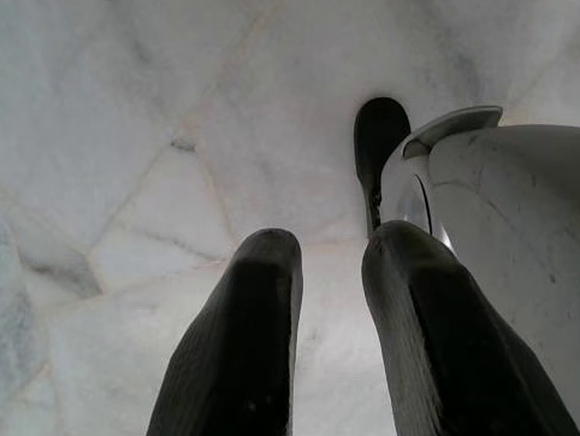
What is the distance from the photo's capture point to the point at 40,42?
0.627 meters

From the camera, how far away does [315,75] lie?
610 mm

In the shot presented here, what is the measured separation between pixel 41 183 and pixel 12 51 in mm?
173

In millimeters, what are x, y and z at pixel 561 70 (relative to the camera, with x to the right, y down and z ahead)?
(335, -182, 594)

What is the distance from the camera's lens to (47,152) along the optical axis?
0.656 meters

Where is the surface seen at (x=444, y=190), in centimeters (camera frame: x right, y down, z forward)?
(7.9, -1.4, 25.0)

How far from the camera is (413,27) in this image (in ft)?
1.949

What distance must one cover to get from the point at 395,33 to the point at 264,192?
0.842ft

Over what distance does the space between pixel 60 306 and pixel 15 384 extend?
14.4cm

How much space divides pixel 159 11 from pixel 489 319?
63.9cm

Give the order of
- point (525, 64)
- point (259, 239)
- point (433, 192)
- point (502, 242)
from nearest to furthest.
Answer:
1. point (259, 239)
2. point (502, 242)
3. point (433, 192)
4. point (525, 64)

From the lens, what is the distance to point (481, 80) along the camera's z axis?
60.0 centimetres

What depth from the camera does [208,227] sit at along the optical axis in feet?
2.151

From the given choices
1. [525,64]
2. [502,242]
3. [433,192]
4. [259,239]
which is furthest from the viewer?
[525,64]

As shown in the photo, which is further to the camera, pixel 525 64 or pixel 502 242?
pixel 525 64

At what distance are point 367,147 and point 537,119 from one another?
21.6 centimetres

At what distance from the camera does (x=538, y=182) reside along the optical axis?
14.2 centimetres

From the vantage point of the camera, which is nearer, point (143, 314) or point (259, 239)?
point (259, 239)

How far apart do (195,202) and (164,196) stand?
43 mm

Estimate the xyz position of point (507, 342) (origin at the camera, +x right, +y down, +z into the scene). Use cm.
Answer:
(2.9, 1.7, 6.5)

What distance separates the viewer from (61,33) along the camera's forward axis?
623 mm

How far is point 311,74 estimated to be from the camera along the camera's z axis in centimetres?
61.0

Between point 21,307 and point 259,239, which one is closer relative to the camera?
point 259,239
